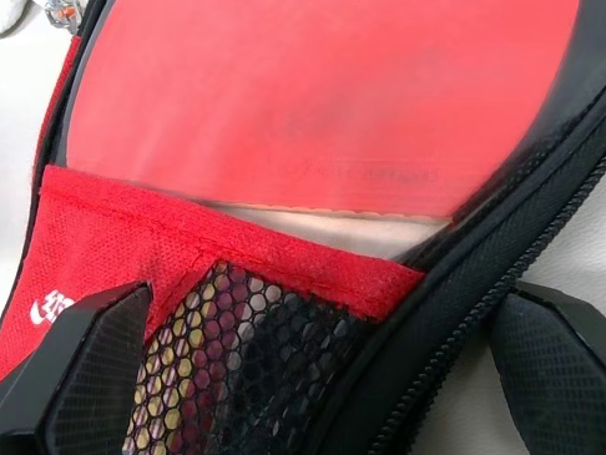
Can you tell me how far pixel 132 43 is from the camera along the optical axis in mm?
156

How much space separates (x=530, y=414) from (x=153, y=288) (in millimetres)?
75

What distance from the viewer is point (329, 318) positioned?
88mm

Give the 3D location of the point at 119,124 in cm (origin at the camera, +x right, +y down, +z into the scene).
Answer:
(-5.7, -3.2, 14.9)

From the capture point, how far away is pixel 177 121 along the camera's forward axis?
5.22 inches

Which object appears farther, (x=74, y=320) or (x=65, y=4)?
(x=65, y=4)

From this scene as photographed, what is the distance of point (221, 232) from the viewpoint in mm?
106

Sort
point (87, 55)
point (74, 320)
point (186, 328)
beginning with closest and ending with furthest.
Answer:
point (74, 320) → point (186, 328) → point (87, 55)

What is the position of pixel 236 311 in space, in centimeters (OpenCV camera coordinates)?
(-1.4, 1.7, 10.1)

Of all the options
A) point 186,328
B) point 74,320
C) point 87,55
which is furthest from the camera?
point 87,55

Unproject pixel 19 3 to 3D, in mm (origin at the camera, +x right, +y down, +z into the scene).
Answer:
(-125, -100, 212)

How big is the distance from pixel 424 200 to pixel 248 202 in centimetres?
4.1

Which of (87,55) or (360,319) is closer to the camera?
(360,319)

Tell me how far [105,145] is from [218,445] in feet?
0.325

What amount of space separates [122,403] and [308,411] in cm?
3.2

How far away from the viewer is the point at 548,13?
0.306ft

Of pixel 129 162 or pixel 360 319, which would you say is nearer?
pixel 360 319

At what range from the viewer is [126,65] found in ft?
0.509

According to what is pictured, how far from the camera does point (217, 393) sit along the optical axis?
0.098 meters

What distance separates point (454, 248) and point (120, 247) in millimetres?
77

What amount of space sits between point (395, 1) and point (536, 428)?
8.7 centimetres

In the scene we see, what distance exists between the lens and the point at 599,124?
0.271 ft

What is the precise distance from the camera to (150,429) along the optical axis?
0.326 feet
